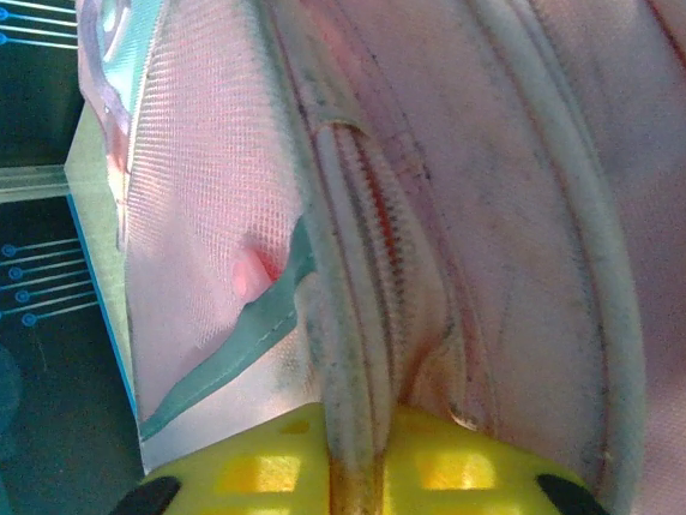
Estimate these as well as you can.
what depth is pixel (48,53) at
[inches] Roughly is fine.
around 20 in
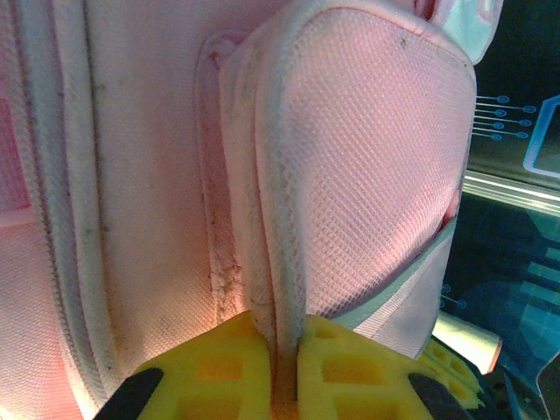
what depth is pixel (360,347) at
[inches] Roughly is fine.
around 3 in
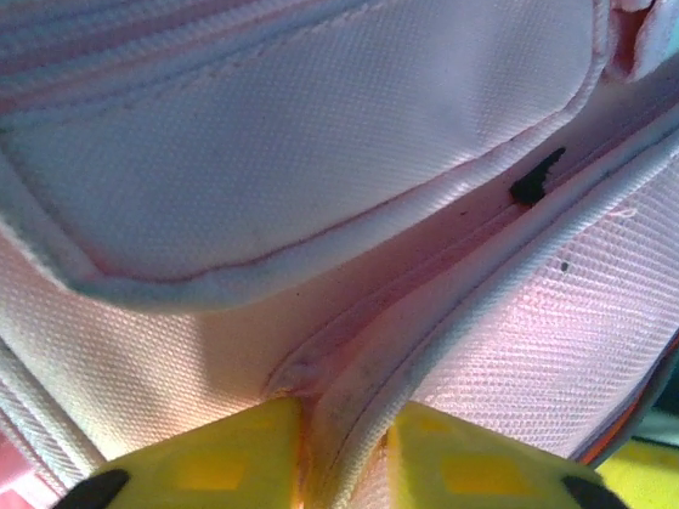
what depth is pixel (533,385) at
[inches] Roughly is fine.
around 5 in
